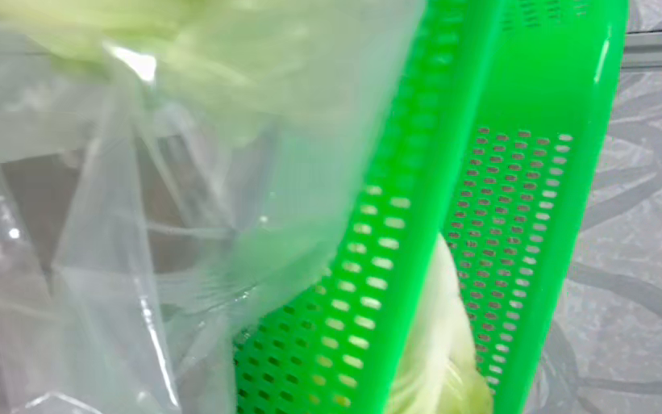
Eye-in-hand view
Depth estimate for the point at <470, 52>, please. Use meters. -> The distance between the lens and the point at <470, 52> is 0.213 meters.
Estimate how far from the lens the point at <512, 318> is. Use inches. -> The distance from the camera to the point at <512, 318> is 16.9 inches.
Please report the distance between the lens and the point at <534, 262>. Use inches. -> The z-distance from the camera to the point at <534, 262> is 17.1 inches.
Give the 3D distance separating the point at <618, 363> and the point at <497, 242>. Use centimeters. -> The direct distance between the point at <618, 363> and the point at <497, 242> works out to 43.2 centimeters.
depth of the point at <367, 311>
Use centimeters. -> The point at <367, 311> appears at a camera distance of 20.8 centimeters.
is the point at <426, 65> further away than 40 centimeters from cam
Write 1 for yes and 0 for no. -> 0
